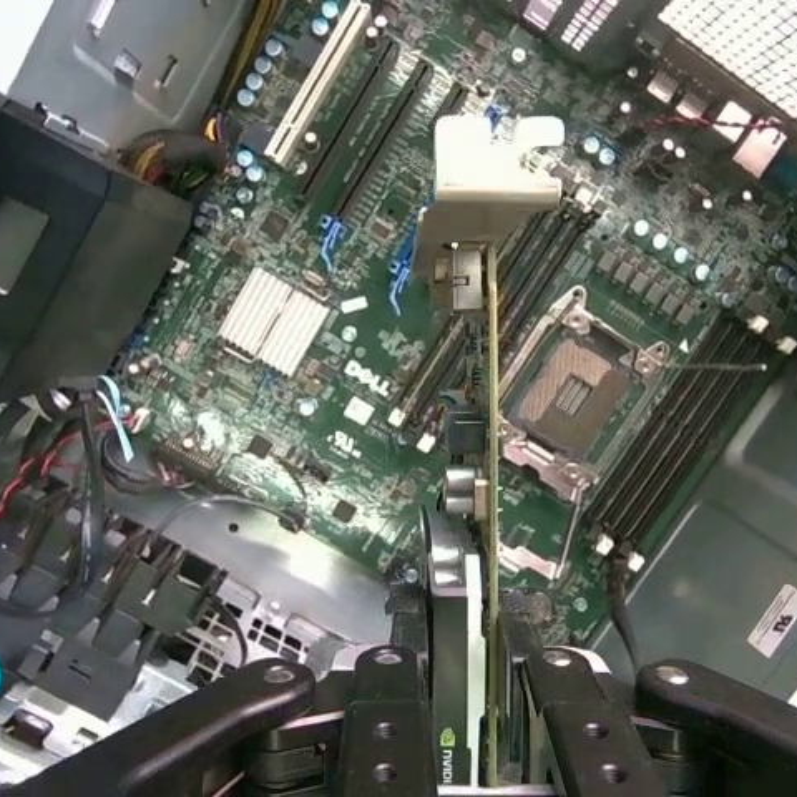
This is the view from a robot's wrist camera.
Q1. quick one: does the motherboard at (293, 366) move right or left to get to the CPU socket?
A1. right

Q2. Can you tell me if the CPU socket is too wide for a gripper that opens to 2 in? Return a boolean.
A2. true

